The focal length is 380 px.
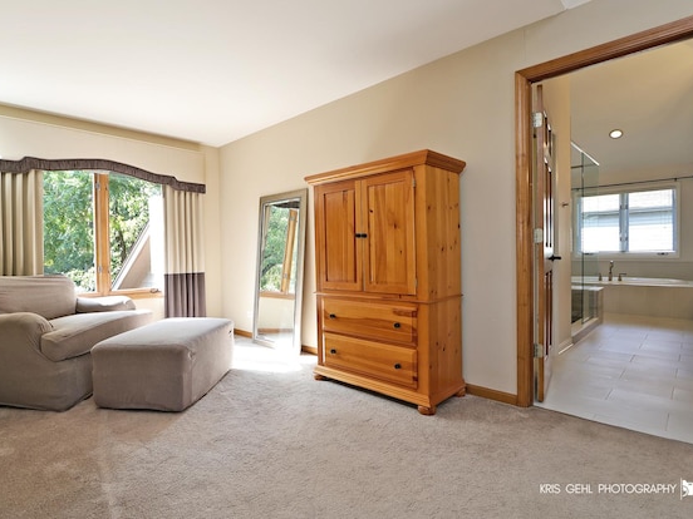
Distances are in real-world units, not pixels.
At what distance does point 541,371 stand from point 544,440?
538 millimetres

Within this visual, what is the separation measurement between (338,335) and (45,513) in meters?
1.87

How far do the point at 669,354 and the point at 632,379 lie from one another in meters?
0.98

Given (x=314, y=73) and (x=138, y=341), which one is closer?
(x=138, y=341)

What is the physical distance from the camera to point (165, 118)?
384cm

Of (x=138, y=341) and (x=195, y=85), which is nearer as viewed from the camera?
(x=138, y=341)

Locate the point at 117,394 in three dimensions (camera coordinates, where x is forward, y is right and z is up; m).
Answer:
(2.41, -1.49, -0.87)

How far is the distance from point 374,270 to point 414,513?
1474 millimetres

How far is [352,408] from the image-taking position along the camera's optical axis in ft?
8.08

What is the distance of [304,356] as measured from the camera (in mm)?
3739

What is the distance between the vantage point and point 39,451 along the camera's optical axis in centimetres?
189

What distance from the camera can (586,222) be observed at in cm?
617

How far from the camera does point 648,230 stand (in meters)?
6.16

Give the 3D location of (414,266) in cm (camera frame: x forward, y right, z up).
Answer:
(242, 42, -4)

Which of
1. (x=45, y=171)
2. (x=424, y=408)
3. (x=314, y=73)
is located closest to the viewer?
(x=424, y=408)

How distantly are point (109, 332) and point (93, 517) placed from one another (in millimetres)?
1727

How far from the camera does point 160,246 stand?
4444 millimetres

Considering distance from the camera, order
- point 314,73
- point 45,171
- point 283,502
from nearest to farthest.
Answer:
1. point 283,502
2. point 314,73
3. point 45,171

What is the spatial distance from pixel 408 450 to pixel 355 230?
4.72ft

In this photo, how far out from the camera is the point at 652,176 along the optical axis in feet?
19.9

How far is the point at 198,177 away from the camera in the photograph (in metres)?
4.70

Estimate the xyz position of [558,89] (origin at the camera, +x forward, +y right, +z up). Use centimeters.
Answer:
(349, 186, 150)

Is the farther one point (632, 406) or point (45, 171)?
point (45, 171)
